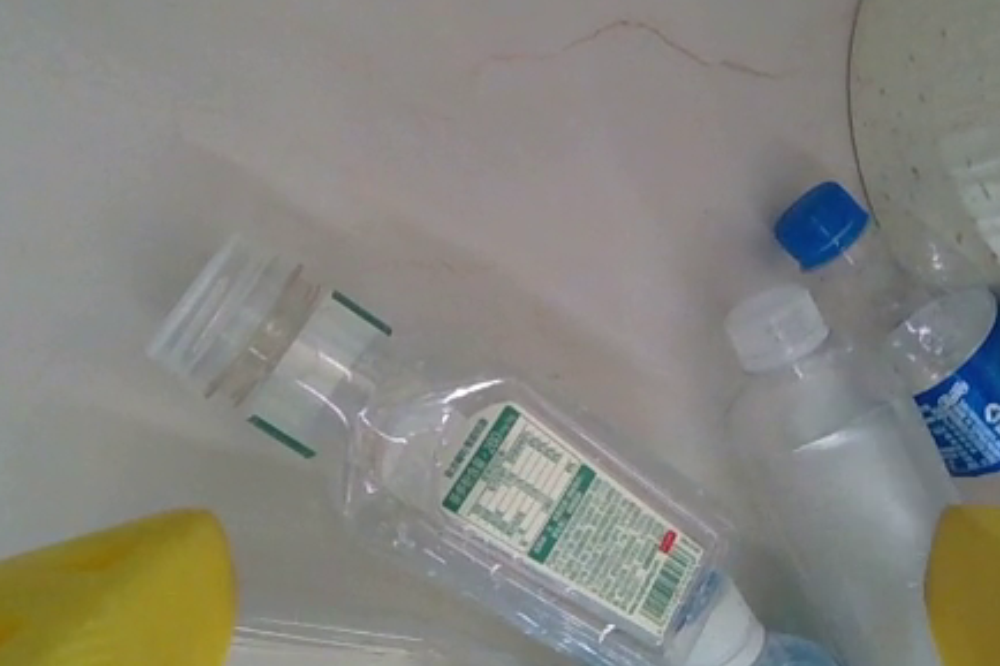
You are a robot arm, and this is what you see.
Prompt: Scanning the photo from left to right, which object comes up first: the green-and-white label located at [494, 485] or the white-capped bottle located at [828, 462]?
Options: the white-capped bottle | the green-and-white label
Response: the green-and-white label

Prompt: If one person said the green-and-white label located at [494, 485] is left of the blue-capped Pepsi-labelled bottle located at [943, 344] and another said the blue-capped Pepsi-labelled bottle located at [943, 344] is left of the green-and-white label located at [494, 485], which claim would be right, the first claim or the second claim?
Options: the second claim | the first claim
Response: the first claim

